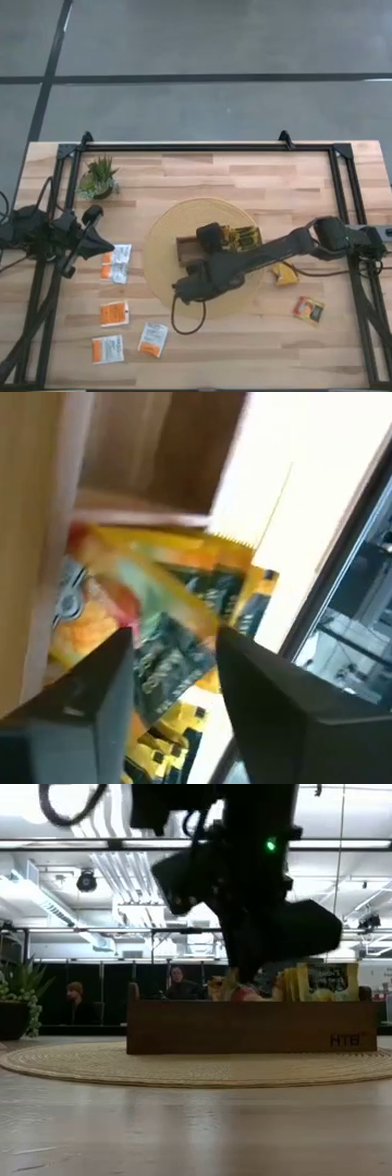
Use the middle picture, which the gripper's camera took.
| forward distance from the fingertips along the gripper's pointing direction to the white-and-orange sachet at (87, 614) (centimeters) | 1.0 |
| distance, fingertips to the yellow-green sachets at (178, 625) (centimeters) | 0.7 |
| required lateral move for the white-and-orange sachet at (87, 614) | left |
